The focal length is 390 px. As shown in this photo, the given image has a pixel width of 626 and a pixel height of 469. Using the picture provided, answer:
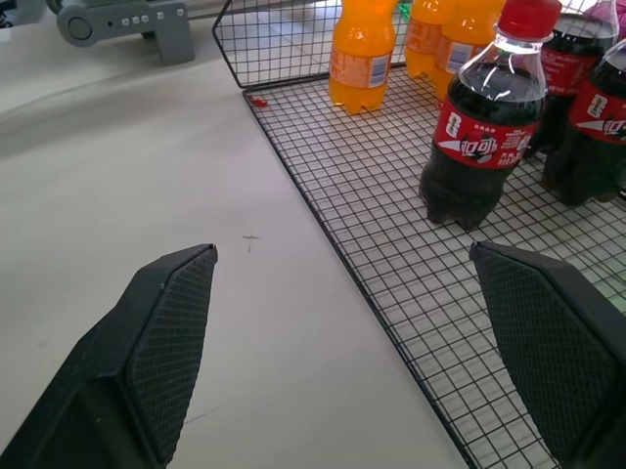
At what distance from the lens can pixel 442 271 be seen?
27.6 centimetres

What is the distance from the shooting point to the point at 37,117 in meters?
0.40

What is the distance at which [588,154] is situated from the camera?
0.995ft

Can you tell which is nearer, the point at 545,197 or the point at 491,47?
the point at 491,47

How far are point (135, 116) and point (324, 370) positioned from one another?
0.33 m

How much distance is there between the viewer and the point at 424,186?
1.017 ft

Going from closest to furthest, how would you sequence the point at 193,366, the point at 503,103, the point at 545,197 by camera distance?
the point at 193,366 → the point at 503,103 → the point at 545,197

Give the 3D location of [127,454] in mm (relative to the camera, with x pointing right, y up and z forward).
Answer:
(-29, -35, 60)

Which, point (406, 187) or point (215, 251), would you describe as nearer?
point (215, 251)

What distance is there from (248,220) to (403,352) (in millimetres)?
152

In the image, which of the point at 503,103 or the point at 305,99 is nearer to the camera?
the point at 503,103

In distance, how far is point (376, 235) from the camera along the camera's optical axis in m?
0.30

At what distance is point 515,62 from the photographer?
233 millimetres

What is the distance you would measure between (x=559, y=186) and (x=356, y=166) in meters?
0.18

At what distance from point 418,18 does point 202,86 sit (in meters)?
0.26

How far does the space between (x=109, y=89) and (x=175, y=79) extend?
0.07m

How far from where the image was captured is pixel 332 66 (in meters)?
0.41

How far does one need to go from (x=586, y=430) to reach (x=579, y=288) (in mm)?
24

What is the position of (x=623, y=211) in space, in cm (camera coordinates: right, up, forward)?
(26.7, 1.9, 32.2)

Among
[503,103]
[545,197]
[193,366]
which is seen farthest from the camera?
[545,197]

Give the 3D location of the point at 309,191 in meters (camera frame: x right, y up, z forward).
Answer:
(0.001, 0.037, 0.332)

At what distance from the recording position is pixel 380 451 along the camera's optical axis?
19.3cm

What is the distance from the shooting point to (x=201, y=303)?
0.09 m
